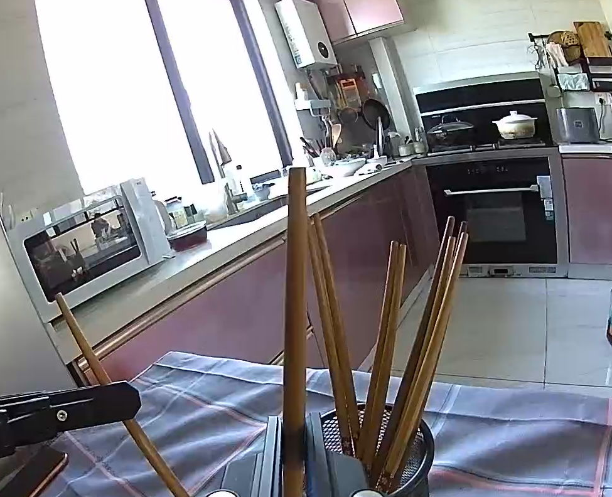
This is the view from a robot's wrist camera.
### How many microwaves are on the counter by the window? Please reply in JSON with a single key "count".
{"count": 1}

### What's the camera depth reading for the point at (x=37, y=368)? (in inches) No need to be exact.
Maybe 19 in.

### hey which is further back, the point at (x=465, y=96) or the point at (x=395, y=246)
The point at (x=465, y=96) is deeper.

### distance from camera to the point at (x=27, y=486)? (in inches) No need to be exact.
13 in from the camera.

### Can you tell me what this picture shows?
A gripper holds a wooden chopstick upright beside a black mesh cup of chopsticks on a checked tablecloth, in a kitchen with pink cabinets, a microwave and a built-in oven.

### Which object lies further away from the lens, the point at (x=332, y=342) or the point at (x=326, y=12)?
The point at (x=326, y=12).

